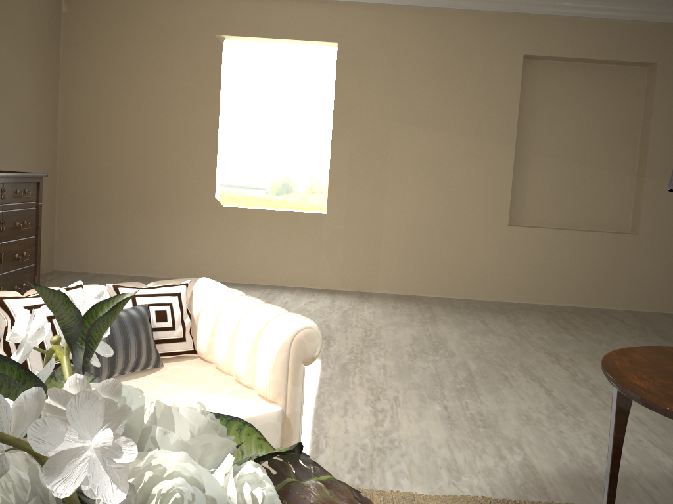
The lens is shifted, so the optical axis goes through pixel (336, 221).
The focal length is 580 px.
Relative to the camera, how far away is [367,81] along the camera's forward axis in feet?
14.9

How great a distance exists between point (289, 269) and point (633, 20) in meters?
3.28

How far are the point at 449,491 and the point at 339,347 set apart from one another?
142cm

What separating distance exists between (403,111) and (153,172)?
2032 millimetres

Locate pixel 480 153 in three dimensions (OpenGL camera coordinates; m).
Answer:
(1.13, 0.53, -4.57)

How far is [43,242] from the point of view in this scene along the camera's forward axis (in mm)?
4506

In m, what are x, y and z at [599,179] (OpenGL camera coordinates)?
(2.13, 0.34, -4.71)

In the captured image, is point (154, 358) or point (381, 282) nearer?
point (154, 358)

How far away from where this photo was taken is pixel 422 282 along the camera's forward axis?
15.3 ft

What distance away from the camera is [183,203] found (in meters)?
4.64

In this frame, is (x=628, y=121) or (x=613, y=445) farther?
(x=628, y=121)

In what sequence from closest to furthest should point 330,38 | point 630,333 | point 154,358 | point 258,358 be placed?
point 258,358 → point 154,358 → point 630,333 → point 330,38

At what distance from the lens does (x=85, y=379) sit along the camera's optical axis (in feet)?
1.31

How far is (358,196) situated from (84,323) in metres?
4.14

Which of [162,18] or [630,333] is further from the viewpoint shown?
[162,18]

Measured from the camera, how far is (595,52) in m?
4.49

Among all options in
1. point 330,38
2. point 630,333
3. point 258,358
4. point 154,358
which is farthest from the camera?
point 330,38

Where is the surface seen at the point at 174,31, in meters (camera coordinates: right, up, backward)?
(-1.26, 1.48, -4.53)

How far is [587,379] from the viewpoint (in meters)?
2.86

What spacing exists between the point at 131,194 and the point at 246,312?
338 centimetres

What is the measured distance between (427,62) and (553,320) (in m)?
2.14

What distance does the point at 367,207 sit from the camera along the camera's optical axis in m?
4.61

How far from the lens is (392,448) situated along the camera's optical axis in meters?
1.99
